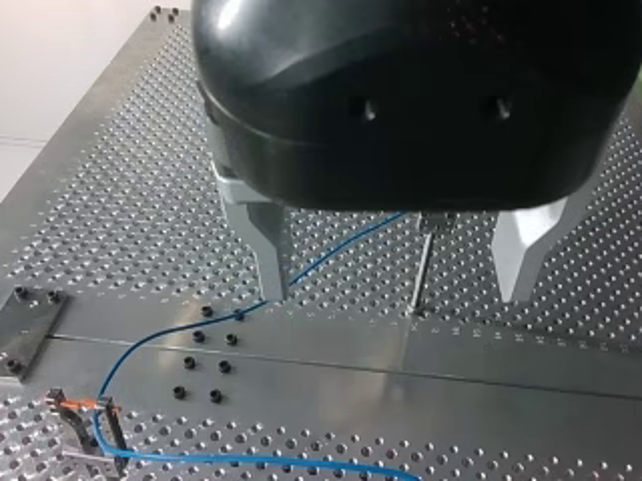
Give the depth of the point at [119, 305] relative to the camera. Use millimetres. Answer: Roughly 582 mm
If I'm looking through this camera, how far away is the point at [75, 283], in millimetres? Answer: Roughly 600 mm
Please report the distance between the lens and the point at [360, 355]. Use millimetres. Answer: Roughly 548 mm
In this picture, how far from the camera is the point at [438, 325], in millimetres? Answer: Roughly 576 mm
